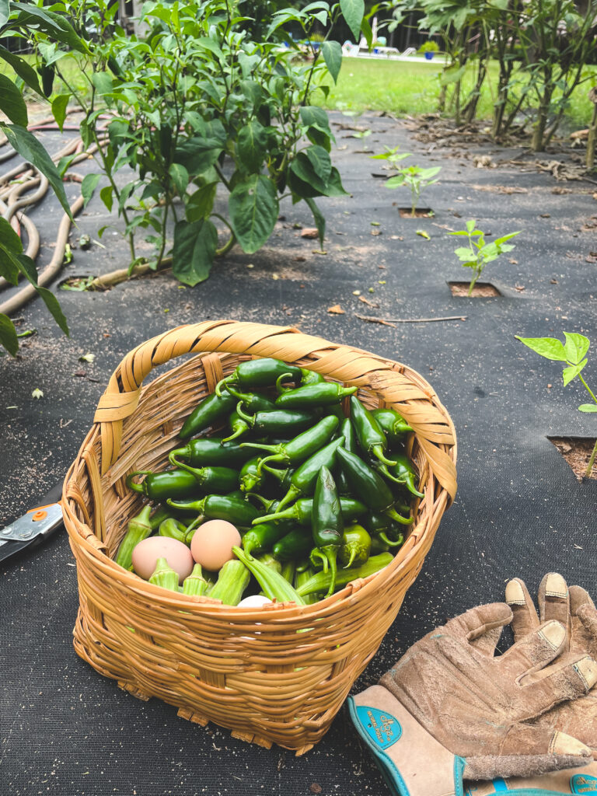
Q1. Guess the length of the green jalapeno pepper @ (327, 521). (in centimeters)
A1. roughly 10.4 cm

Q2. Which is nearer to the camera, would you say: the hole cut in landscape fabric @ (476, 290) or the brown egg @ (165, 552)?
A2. the brown egg

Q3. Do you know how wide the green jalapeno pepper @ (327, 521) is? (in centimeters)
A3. roughly 2.6 cm

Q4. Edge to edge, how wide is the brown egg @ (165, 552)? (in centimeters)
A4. roughly 4.0 cm

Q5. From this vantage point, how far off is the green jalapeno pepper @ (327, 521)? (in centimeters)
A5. roughly 68.0 cm

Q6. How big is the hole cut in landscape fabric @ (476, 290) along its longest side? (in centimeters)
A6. roughly 9.3 cm

